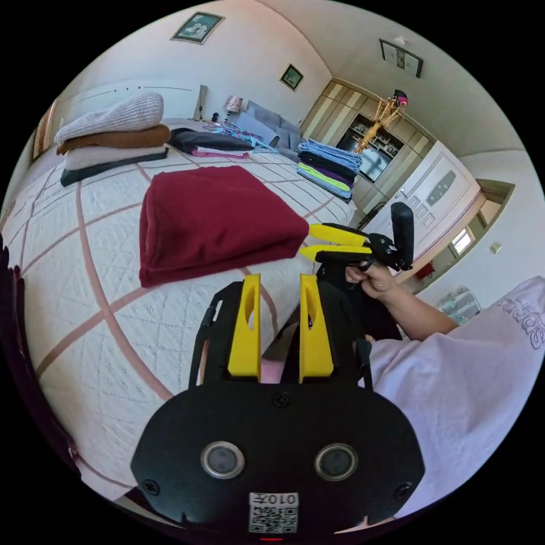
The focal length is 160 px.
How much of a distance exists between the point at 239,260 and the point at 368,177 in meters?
4.83

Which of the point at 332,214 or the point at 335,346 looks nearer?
the point at 335,346

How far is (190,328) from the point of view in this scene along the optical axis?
18.3 centimetres

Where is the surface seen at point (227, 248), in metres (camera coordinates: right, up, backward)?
(-0.069, 0.044, -0.226)

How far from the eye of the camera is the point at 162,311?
174mm

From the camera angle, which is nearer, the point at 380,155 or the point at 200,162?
the point at 200,162

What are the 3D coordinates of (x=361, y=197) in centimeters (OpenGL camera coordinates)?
(236.6, 216.2, -360.9)

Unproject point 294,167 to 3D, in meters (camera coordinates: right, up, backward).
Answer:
(0.162, 0.869, -1.071)

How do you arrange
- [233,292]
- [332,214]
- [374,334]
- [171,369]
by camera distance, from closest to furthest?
[233,292]
[171,369]
[374,334]
[332,214]

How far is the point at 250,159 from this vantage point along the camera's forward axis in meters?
0.74

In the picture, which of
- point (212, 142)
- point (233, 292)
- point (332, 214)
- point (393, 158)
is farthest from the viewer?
point (393, 158)

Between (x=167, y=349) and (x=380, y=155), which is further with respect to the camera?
(x=380, y=155)

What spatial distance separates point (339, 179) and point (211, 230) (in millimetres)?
1054

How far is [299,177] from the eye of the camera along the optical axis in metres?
0.91

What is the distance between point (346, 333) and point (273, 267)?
25.3 cm

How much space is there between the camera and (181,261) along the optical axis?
0.629 ft

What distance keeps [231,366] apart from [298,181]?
970 millimetres

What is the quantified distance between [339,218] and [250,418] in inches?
33.30

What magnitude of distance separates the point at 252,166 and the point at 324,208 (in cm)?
41.1

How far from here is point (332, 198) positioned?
904mm

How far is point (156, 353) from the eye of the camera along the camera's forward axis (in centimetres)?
14.6

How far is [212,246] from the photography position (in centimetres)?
21.5

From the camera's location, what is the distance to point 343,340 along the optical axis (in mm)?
73
